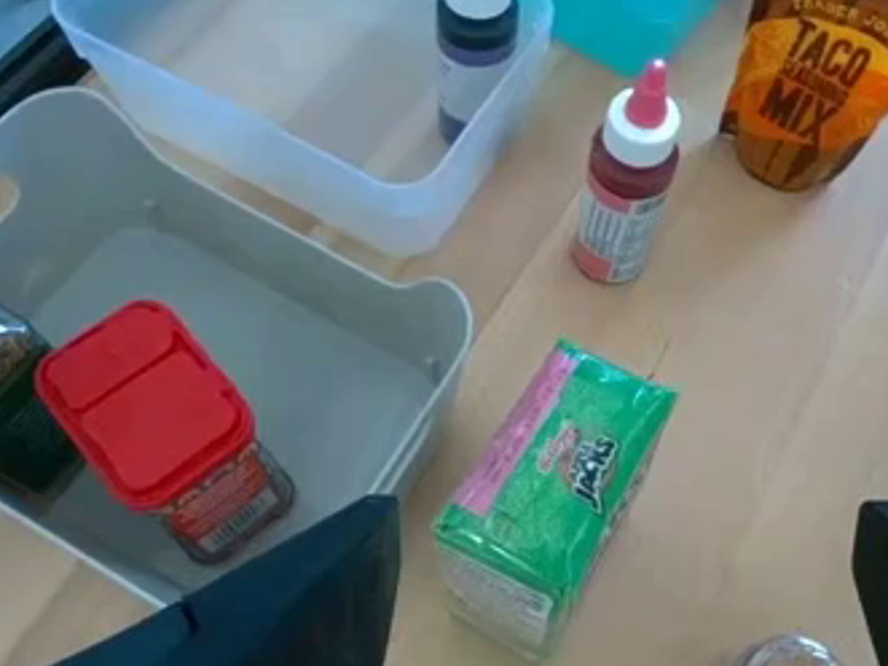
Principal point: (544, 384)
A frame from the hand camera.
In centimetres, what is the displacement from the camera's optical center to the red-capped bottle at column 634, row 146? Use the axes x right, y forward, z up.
(3.3, 31.9, 8.7)
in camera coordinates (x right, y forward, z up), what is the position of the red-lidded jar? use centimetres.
(-12.3, 27.0, -0.9)
